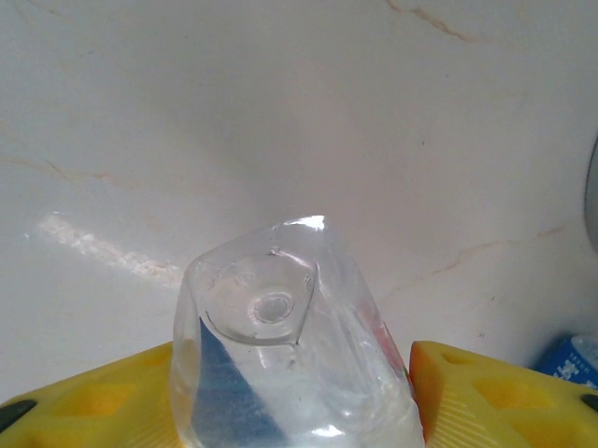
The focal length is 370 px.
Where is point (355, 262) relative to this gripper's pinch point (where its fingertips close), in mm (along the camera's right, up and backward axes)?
(25, 16, -80)

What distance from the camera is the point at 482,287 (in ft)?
0.67

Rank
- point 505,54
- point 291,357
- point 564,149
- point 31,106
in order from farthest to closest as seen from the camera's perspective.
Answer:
1. point 564,149
2. point 505,54
3. point 31,106
4. point 291,357

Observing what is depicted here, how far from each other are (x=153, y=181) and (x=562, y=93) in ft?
0.57

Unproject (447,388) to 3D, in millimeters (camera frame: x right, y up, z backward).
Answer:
(29, -32, -72)

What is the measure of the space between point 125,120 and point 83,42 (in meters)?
0.03

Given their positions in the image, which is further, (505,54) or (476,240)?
(476,240)

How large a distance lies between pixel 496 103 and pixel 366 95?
0.193 ft

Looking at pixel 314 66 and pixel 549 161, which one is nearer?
pixel 314 66

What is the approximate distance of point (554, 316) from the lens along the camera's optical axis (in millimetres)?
234

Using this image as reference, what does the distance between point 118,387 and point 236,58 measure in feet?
0.33

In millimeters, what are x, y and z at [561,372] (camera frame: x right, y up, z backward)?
(164, -94, -228)

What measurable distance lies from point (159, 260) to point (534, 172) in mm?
176

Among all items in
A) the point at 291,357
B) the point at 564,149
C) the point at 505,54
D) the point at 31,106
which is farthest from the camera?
the point at 564,149

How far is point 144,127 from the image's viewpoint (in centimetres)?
12.4

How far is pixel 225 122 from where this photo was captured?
5.12 inches

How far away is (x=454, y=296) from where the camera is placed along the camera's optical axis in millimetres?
201

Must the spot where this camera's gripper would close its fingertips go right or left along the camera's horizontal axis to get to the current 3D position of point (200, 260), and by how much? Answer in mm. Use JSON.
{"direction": "left", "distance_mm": 42}

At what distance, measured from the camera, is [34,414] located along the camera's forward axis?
60mm

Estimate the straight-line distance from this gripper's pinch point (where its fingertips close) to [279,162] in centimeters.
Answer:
7.6

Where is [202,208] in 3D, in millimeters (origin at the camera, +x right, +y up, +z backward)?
(-38, 6, -143)

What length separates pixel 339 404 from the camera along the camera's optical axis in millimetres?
78

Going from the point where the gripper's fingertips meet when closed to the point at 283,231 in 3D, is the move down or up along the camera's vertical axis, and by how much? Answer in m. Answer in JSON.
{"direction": "up", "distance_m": 0.032}

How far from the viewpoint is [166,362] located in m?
0.08

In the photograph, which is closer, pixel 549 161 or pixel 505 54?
pixel 505 54

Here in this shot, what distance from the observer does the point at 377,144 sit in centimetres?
14.8

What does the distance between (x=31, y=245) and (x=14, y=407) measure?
8.9 cm
